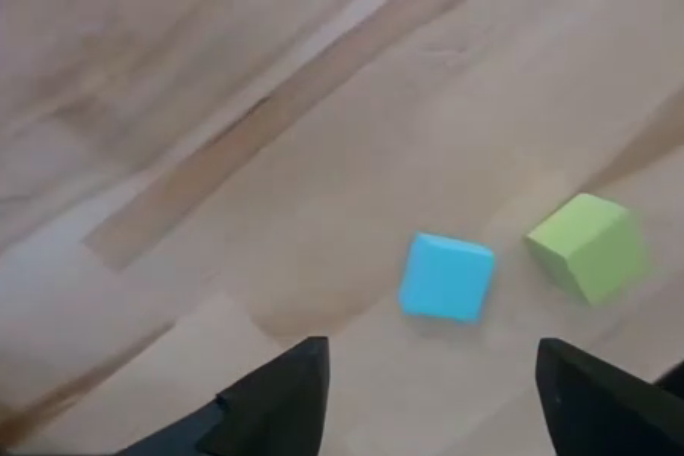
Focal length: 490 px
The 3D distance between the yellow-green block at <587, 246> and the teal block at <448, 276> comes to 5.4 cm.
